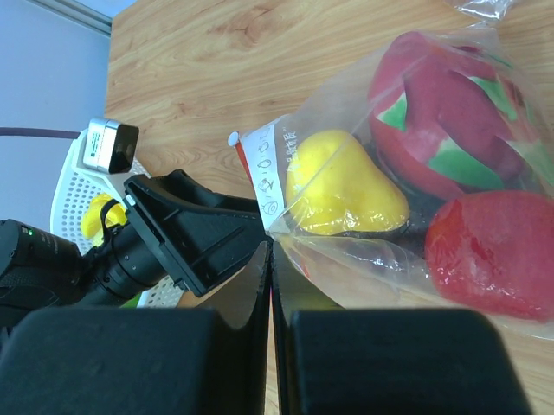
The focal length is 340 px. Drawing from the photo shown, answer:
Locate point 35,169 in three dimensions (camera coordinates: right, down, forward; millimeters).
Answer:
(-482, -73, 672)

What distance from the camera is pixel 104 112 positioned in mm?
714

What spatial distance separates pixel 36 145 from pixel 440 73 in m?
0.751

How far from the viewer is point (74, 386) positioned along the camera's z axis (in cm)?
2.9

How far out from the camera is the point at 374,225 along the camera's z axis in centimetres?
19.3

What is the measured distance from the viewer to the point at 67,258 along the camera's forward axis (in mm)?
250

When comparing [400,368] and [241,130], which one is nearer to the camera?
[400,368]

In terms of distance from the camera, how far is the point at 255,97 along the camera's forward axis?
0.427 meters

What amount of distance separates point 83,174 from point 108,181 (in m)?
0.022

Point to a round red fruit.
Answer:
(489, 255)

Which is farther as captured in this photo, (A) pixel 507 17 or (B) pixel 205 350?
(A) pixel 507 17

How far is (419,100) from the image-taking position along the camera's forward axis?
19.4cm

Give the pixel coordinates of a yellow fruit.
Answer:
(346, 185)

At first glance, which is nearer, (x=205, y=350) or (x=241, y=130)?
(x=205, y=350)

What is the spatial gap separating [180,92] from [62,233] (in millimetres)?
356

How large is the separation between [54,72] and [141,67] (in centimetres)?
22.2

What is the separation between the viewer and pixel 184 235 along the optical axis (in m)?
0.242

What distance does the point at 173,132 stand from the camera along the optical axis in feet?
1.773

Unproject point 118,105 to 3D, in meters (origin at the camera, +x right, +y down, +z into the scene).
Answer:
(-0.314, -0.205, 0.673)
